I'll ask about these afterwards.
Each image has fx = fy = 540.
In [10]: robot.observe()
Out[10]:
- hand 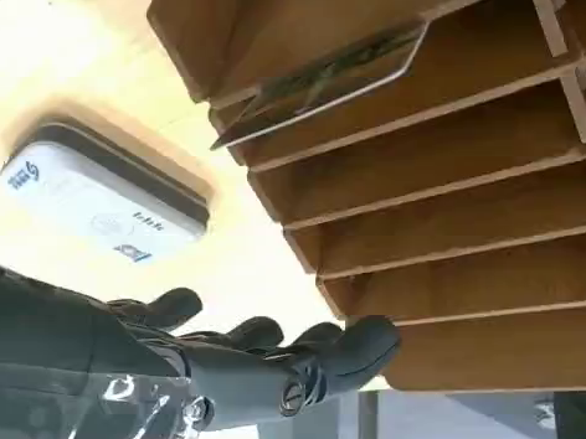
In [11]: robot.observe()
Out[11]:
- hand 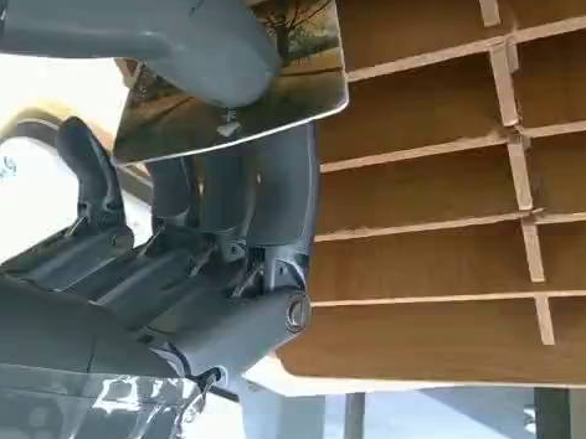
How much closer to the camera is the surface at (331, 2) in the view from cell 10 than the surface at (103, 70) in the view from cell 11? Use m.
0.107
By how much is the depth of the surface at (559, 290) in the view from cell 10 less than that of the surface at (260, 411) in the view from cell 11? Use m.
1.399
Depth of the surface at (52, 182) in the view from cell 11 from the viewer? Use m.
0.331
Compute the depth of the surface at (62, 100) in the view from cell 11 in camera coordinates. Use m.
0.304
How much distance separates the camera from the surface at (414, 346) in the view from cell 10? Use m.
0.245
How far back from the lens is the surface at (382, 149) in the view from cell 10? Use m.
0.197
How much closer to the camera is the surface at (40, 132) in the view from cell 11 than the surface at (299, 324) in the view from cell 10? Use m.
0.278
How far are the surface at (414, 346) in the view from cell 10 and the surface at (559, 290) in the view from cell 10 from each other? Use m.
0.073
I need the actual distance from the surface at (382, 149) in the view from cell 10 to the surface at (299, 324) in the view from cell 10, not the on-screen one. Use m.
0.418
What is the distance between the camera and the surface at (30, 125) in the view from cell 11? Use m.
0.315
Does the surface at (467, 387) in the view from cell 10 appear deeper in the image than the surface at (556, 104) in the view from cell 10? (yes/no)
yes
